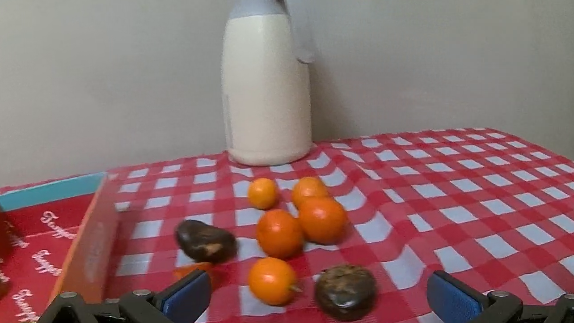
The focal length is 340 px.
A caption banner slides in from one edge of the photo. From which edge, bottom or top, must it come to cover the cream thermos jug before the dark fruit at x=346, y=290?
top
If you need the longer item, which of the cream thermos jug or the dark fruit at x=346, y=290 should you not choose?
the dark fruit
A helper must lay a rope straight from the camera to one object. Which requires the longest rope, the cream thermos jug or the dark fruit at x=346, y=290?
the cream thermos jug
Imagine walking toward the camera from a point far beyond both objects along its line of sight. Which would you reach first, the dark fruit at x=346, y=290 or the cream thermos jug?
the cream thermos jug
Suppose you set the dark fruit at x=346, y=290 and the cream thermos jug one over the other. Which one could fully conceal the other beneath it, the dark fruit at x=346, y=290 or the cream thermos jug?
the cream thermos jug
